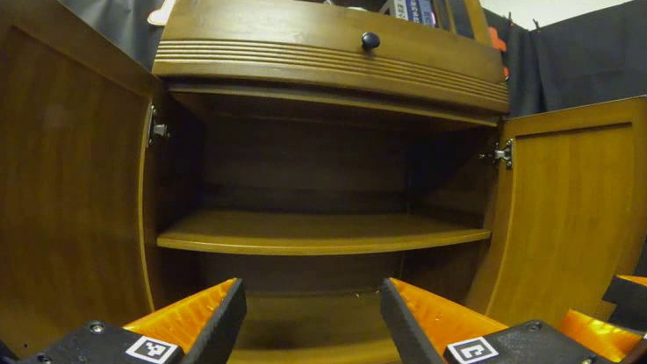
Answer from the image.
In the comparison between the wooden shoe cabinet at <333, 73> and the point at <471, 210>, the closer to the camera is the wooden shoe cabinet at <333, 73>.
